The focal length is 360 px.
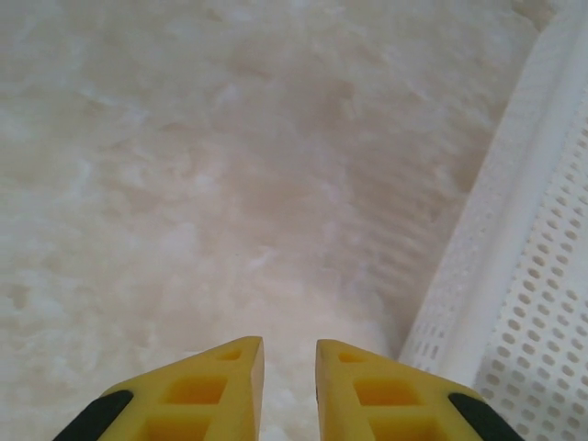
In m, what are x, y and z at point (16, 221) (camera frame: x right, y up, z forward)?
(-0.153, 0.001, 0.202)

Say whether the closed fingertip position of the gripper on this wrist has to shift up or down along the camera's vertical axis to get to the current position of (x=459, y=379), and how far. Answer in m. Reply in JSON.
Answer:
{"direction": "down", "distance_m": 0.019}

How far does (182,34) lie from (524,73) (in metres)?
0.242

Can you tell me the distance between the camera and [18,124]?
208mm

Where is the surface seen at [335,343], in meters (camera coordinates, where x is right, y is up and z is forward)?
(0.012, -0.029, 0.088)

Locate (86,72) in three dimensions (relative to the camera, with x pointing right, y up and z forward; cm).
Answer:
(-12.3, 9.2, 21.8)

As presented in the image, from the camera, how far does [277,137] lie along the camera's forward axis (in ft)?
0.758

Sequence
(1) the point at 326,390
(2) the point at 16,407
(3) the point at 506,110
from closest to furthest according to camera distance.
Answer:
(1) the point at 326,390
(2) the point at 16,407
(3) the point at 506,110

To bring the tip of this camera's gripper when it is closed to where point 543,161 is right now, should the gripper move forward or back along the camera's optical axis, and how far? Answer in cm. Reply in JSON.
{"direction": "forward", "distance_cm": 4.2}

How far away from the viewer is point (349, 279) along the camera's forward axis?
227 mm

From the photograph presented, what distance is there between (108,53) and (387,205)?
0.199 m

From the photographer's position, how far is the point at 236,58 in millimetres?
233

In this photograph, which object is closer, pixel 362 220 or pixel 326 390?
pixel 326 390

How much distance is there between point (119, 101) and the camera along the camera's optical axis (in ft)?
0.718

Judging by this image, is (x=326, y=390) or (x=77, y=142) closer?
(x=326, y=390)

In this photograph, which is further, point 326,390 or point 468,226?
point 468,226

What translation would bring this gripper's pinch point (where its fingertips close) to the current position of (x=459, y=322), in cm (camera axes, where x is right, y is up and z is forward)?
(6.0, 0.0, 3.3)

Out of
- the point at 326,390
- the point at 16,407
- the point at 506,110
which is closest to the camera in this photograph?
the point at 326,390

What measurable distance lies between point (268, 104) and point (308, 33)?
0.193 feet

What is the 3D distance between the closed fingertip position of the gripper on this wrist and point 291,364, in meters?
0.132

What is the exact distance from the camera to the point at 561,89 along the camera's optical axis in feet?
0.460

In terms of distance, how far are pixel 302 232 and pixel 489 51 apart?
0.194 metres

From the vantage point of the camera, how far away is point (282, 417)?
211mm

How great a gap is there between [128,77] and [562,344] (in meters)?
0.330

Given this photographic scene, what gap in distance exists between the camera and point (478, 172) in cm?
24.5

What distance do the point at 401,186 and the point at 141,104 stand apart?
17.3 centimetres

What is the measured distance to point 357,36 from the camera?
24.9cm
